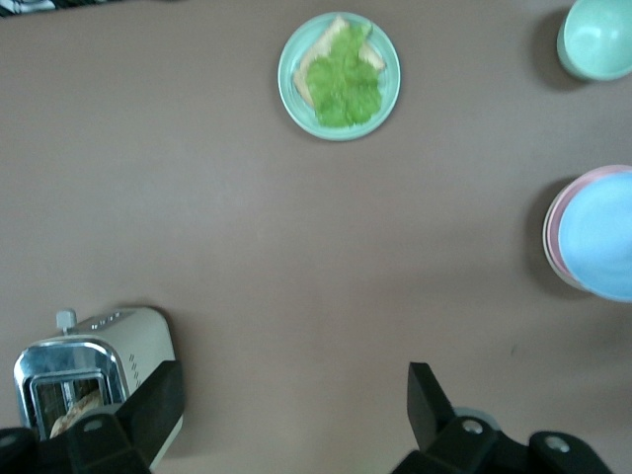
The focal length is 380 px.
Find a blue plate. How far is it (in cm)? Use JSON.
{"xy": [308, 34], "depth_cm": 61.6}
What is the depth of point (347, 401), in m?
0.700
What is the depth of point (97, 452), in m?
0.095
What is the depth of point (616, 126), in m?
0.639
